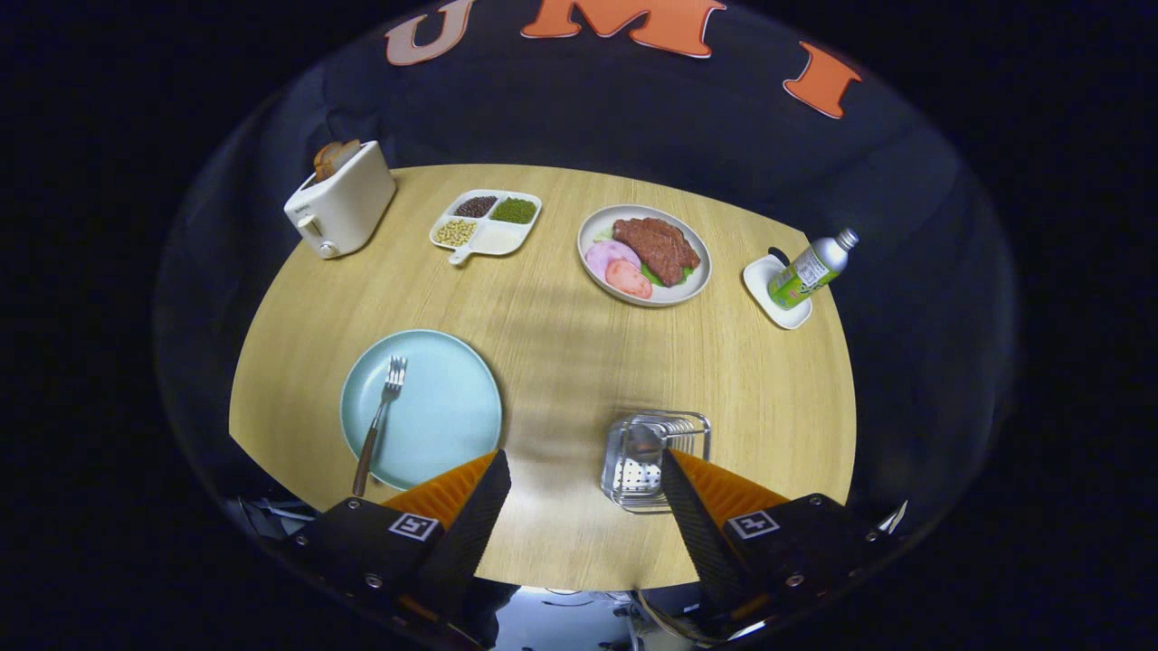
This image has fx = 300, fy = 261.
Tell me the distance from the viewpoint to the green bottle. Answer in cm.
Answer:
Somewhere near 28.6 centimetres.
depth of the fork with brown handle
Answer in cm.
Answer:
29.8 centimetres.
